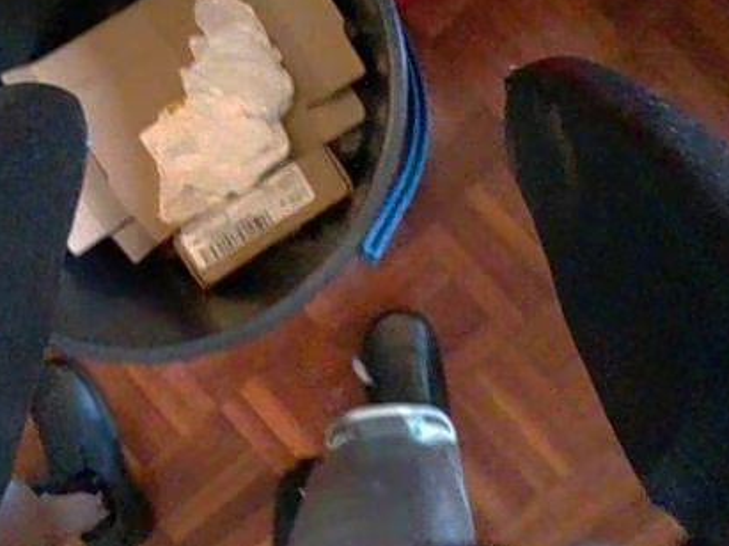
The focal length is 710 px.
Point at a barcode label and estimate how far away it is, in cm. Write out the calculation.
Position in the image: (220, 233)
Edge pixels: (188, 252), (306, 180)
Span in pixels = √((306 - 188)² + (252 - 180)²) = 138 px
True span ≈ 9.4 cm
Distance from the camera = focal length · true span / span in pixels = 710 · 9.4 / 138 = 48.4 cm
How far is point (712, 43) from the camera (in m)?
0.60
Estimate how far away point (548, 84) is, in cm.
8.7
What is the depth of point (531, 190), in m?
0.09
